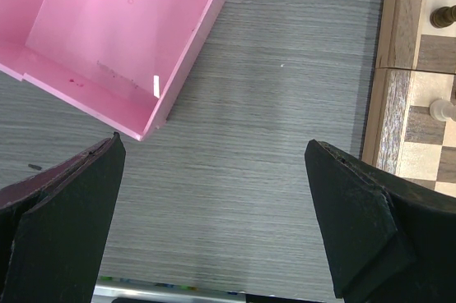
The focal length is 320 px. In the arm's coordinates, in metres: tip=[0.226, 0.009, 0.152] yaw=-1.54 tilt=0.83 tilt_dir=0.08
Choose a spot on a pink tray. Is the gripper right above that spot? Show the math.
Pink tray: at (117, 0)
Spot straight below the gripper: (226, 120)
Gap right in the picture ≈ -0.094 m
Gap up in the picture ≈ 0.105 m
Picture right, in the arm's axes = (cos(yaw), sin(yaw)) = (cos(-1.54), sin(-1.54)) = (0.031, -1.000)
Picture up, in the arm's axes = (-sin(yaw), cos(yaw)) = (1.000, 0.031)
Move = gap right × picture right + gap up × picture up = -0.094 × (0.031, -1.000) + 0.105 × (1.000, 0.031) = (0.102, 0.097) m
New position = tip + move = (0.226, 0.009) + (0.102, 0.097) = (0.328, 0.106) m
Distance to move = √(0.102² + 0.097²) = 0.141 m
Lined up (within 0.02 m)? 0.141 ≥ 0.02, so no
